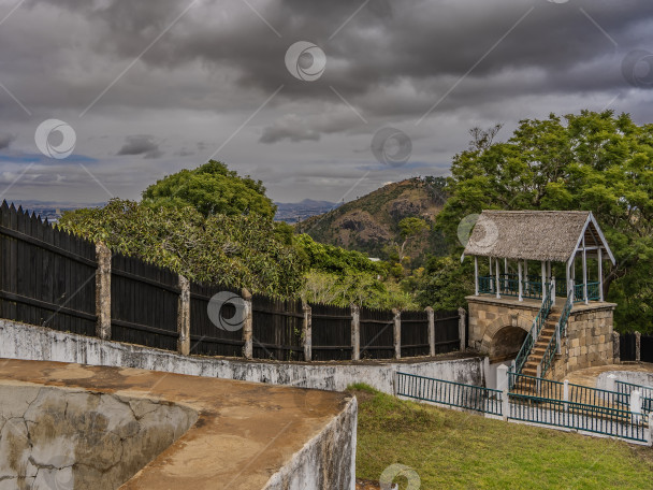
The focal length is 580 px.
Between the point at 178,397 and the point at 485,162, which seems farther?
the point at 485,162

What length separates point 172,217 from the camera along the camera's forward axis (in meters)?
18.1

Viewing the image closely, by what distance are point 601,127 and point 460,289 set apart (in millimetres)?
9173

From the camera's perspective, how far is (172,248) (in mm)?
16325

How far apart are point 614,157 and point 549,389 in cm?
1185

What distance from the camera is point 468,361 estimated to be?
20.5m

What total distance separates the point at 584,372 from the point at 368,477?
46.8 feet

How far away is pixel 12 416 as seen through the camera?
3.32 m

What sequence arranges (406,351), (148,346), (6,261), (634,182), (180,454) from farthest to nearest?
(634,182)
(406,351)
(148,346)
(6,261)
(180,454)

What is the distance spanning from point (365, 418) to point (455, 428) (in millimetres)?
2054

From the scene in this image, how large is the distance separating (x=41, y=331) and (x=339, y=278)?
2777 cm

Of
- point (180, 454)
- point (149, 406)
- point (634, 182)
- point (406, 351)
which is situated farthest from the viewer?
point (634, 182)

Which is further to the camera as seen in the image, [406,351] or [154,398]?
[406,351]

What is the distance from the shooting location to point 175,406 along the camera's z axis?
10.4 feet

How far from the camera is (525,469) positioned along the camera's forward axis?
1058cm

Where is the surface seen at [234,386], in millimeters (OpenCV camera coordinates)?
(-579, 890, 3624)

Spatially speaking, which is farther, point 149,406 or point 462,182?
point 462,182

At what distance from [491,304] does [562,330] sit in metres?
2.65

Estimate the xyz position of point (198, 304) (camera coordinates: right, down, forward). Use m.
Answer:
(-2.70, 1.25, 12.03)

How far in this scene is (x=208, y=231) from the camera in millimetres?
18402

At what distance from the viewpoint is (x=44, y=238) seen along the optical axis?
8453 millimetres

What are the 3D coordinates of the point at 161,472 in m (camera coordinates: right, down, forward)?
(-0.68, 0.94, 2.36)

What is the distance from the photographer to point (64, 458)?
10.7 feet
